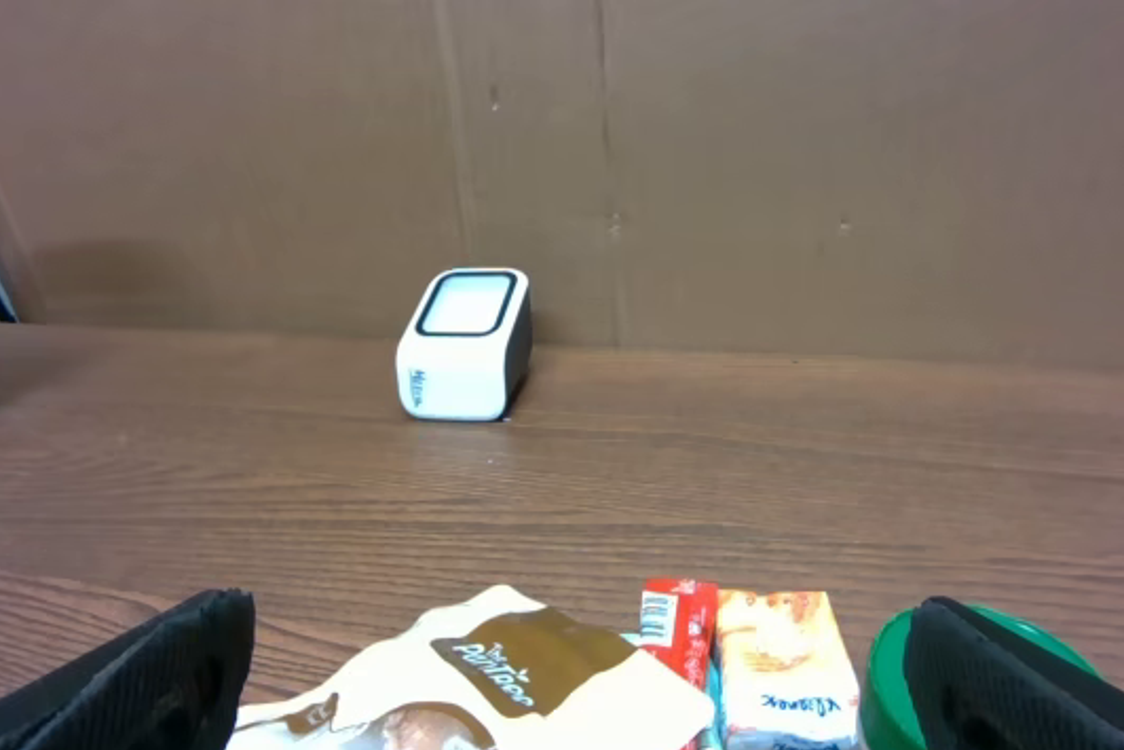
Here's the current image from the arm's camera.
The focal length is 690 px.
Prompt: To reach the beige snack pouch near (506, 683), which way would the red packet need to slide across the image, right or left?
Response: left

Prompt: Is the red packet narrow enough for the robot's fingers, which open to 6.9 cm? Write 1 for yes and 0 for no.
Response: 1

